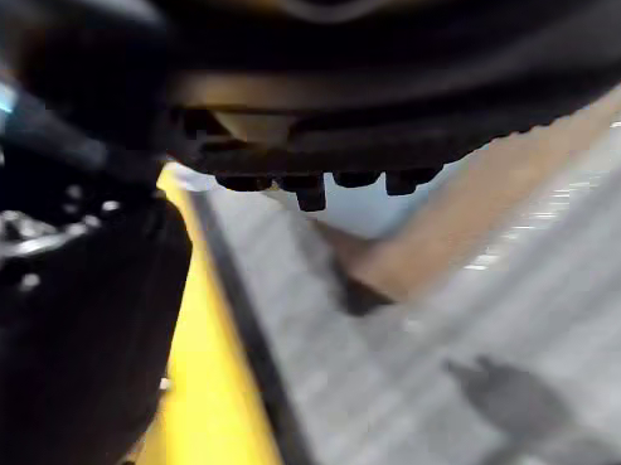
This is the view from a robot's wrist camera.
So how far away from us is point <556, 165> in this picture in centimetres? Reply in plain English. Close to 67.1 cm.
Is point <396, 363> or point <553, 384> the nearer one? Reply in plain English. Point <553, 384> is closer.
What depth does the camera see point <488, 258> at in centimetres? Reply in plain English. 70.4 cm or so.
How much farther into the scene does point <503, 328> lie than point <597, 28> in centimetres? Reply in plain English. Roughly 59.6 cm.
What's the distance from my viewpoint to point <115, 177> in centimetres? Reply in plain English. Looks like 5.1 cm.
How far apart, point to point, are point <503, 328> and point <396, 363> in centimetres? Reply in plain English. 19.6 cm
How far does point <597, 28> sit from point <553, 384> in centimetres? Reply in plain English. About 66.8 cm apart.
